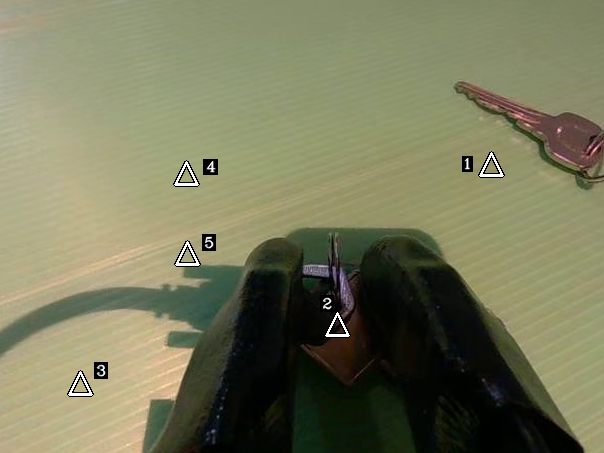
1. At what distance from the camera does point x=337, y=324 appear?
around 10 cm
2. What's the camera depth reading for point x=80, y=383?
around 10 cm
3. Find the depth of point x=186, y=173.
around 13 cm
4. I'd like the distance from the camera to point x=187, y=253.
around 11 cm
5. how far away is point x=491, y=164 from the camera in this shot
around 13 cm
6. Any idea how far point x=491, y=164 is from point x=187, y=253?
around 10 cm
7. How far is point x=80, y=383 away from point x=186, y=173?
around 6 cm
